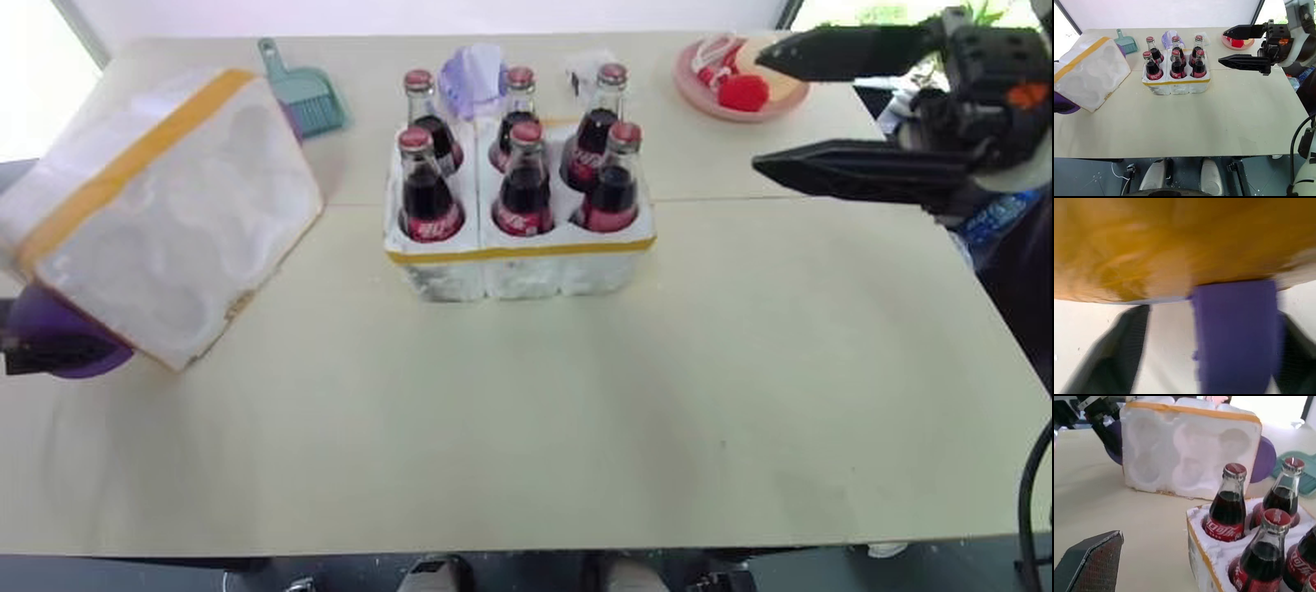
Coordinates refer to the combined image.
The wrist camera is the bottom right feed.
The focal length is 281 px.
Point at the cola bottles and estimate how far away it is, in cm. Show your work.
Location: (1265, 556)
Edge pixels: (1240, 556), (1284, 562)
Apparent size = √((1284 - 1240)² + (562 - 556)²) = 44 px
Actual size ≈ 4.5 cm
Depth = focal length × actual size / apparent size = 281 × 4.5 / 44 = 28.7 cm
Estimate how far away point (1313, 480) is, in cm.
63.4
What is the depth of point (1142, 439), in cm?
50.4
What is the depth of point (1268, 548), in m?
0.280
